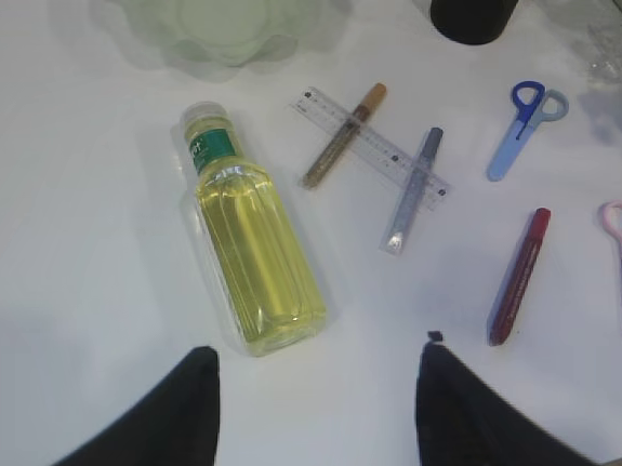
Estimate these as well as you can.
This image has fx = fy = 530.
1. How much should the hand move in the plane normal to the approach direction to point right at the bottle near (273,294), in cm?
Move the gripper 2.8 centimetres to the left and 8.8 centimetres down.
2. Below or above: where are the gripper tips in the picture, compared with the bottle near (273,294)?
In the picture, the gripper tips are below the bottle near (273,294).
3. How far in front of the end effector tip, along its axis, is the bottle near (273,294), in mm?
Roughly 218 millimetres.
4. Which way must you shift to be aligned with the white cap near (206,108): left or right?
Left.
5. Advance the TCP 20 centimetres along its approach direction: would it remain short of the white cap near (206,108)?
Yes.
